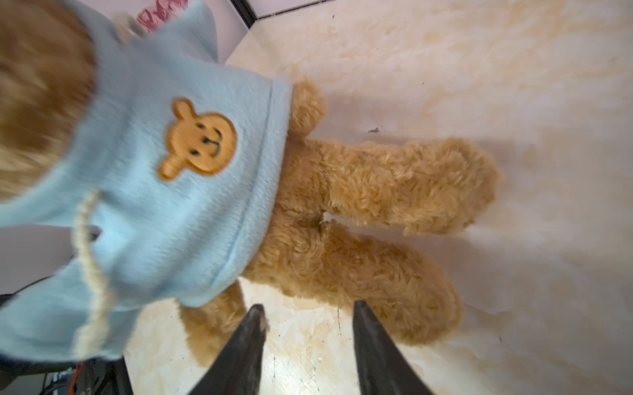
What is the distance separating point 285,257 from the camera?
0.112m

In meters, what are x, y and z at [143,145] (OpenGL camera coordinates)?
(-0.067, 0.016, -0.091)

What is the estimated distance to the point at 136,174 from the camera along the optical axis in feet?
0.298

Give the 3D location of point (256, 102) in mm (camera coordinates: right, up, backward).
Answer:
(-24, 37, -104)

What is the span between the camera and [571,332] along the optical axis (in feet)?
0.444

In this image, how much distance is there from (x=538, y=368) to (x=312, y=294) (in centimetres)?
14.8

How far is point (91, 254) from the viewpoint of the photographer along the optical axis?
0.279 feet

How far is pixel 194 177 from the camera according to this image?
94 millimetres

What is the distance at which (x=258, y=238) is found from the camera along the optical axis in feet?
0.345

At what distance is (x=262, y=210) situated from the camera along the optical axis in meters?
0.104

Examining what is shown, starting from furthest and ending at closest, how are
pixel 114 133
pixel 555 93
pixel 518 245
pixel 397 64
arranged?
pixel 397 64 → pixel 555 93 → pixel 518 245 → pixel 114 133

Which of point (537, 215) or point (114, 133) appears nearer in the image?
point (114, 133)

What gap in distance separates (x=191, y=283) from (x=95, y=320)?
3.3 cm

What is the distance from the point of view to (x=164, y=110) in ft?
0.313

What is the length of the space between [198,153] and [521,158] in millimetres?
245

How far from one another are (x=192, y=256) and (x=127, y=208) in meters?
0.031
